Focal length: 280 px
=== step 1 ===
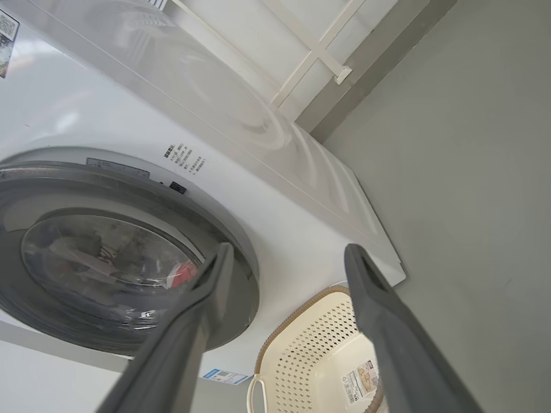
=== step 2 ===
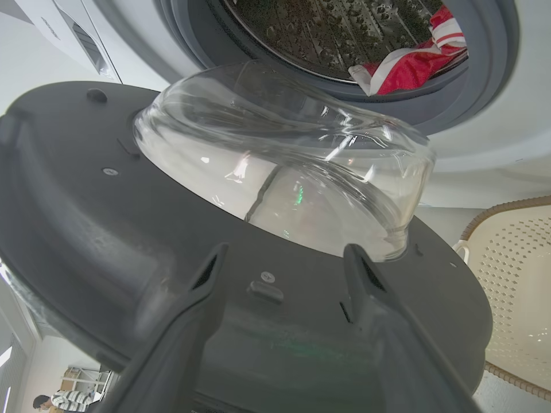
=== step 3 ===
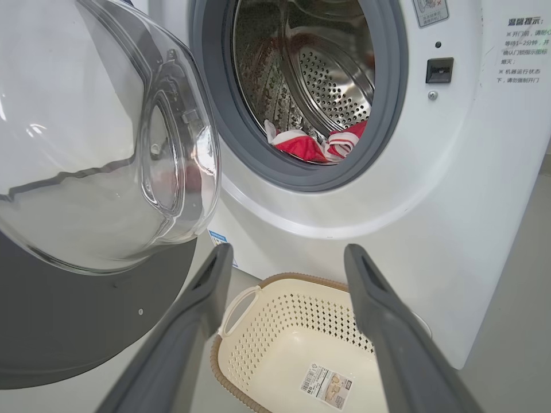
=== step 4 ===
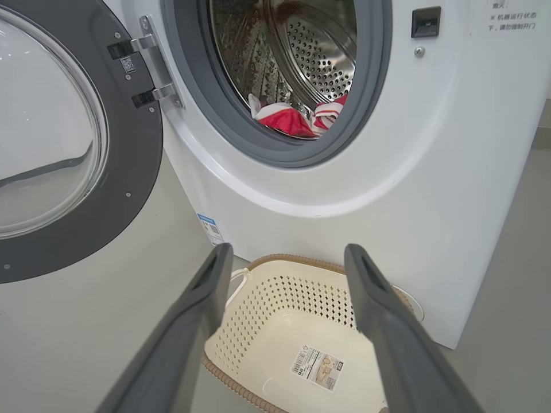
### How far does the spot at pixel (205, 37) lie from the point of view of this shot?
44.2 centimeters.

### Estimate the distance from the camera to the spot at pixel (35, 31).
33.4 centimeters.

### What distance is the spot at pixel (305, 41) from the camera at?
60.6 centimeters.

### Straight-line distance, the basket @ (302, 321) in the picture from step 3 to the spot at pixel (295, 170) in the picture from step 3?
30.6 centimeters.

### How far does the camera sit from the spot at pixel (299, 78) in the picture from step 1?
111.2 centimeters.

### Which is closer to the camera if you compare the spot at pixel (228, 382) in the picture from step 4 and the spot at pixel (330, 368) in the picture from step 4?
The spot at pixel (228, 382) in the picture from step 4.

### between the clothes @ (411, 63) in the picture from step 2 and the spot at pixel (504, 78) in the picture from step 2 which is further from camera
The clothes @ (411, 63) in the picture from step 2.

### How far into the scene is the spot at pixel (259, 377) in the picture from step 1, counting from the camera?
55.6 centimeters.

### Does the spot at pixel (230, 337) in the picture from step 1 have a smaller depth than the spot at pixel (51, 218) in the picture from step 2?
Nope.

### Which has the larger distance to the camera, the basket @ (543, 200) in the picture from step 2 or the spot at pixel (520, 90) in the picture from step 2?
The basket @ (543, 200) in the picture from step 2.

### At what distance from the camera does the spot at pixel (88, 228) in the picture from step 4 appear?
44.9 centimeters.

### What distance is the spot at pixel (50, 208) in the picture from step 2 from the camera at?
12.4 centimeters.

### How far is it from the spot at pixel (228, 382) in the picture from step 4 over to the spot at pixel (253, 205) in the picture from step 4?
27.9 centimeters.

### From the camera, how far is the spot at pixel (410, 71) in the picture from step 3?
26.8 centimeters.

